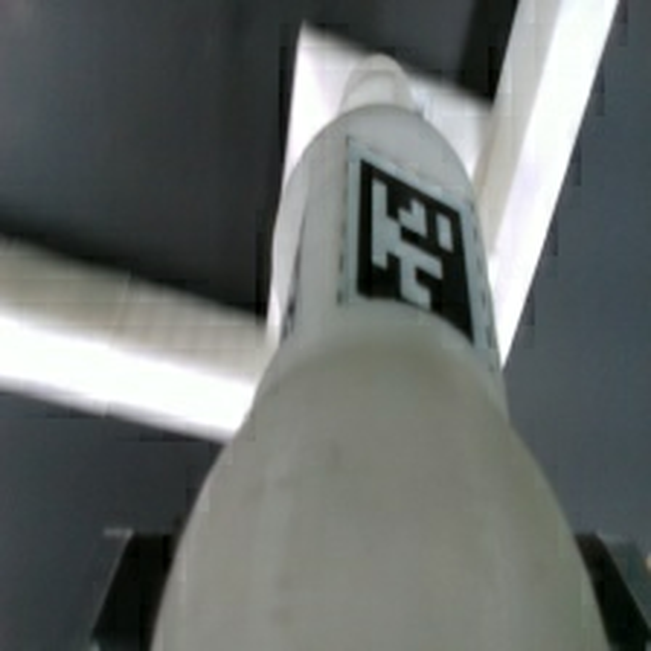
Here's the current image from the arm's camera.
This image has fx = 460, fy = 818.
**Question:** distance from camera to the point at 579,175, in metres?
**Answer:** Roughly 0.217 m

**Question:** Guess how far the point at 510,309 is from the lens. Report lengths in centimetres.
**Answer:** Roughly 20.0 cm

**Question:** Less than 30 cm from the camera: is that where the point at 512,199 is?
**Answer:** Yep

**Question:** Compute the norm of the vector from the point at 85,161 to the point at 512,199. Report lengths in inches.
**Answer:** Roughly 7.1 in

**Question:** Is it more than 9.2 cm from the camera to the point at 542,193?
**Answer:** Yep

